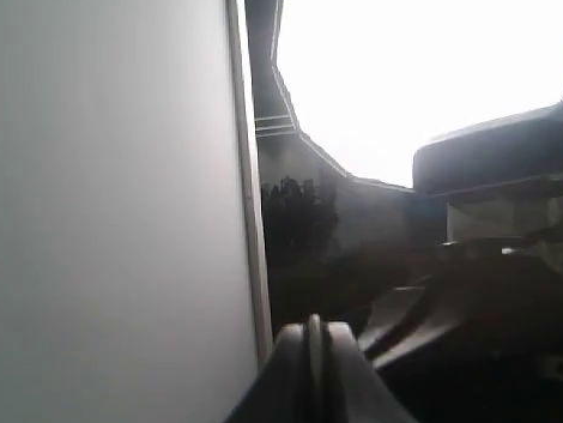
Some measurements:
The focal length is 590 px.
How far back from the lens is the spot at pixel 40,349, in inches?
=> 32.5 inches.
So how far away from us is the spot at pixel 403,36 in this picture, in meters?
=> 1.772 meters.
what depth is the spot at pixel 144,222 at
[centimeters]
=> 107.7 centimeters.
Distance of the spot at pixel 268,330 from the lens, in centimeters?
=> 160.5 centimeters.
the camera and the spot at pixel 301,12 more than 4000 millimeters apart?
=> No.
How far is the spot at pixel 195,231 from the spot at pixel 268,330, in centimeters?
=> 46.5 centimeters.
